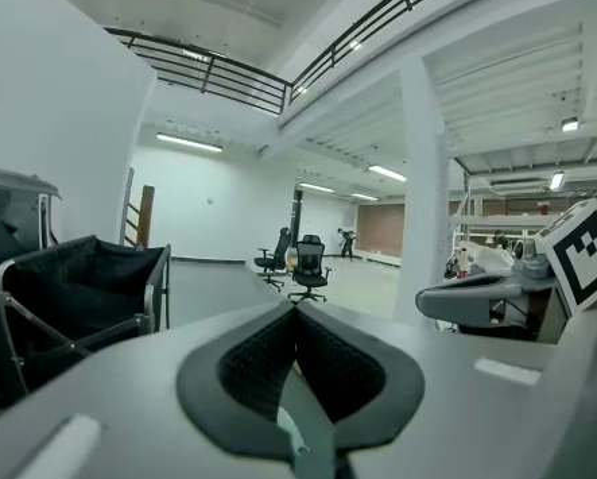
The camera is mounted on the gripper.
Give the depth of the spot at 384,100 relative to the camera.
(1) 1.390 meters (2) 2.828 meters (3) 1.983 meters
(3) 1.983 meters
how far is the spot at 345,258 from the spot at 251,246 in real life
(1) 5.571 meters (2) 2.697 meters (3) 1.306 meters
(2) 2.697 meters
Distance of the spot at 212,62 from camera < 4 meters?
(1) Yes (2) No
(1) Yes
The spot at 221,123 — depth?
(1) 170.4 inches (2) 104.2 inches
(2) 104.2 inches
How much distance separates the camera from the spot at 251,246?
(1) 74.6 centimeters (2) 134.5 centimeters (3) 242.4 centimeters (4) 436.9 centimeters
(4) 436.9 centimeters
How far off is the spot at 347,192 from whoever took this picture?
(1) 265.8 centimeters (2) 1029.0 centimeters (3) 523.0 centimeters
(3) 523.0 centimeters
